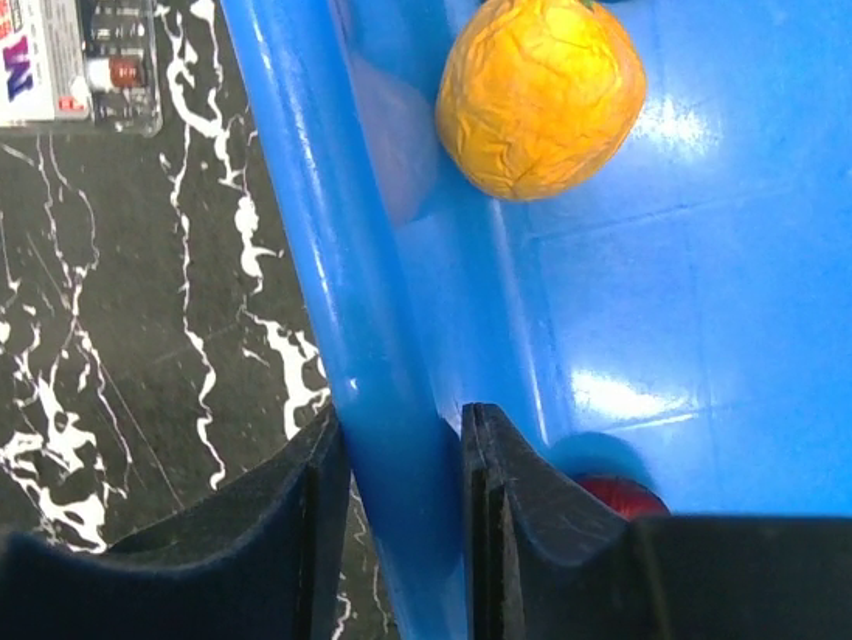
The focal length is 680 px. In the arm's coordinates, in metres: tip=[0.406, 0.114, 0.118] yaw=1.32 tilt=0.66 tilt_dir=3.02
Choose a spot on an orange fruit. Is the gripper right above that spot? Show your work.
Orange fruit: at (542, 90)
Spot straight below the gripper: (407, 417)
Offset right in the image ≈ 0.031 m
Offset up in the image ≈ 0.073 m
Image right, in the arm's axes = (cos(yaw), sin(yaw)) = (cos(1.32), sin(1.32)) = (0.248, 0.969)
Image up, in the arm's axes = (-sin(yaw), cos(yaw)) = (-0.969, 0.248)
Move = offset right × image right + offset up × image up = 0.031 × (0.248, 0.969) + 0.073 × (-0.969, 0.248) = (-0.063, 0.048) m
Goal = tip + move = (0.406, 0.114) + (-0.063, 0.048) = (0.343, 0.162) m
Distance to move = √((-0.063)² + 0.048²) = 0.079 m
Lined up (within 0.02 m)? 0.079 ≥ 0.02, so no
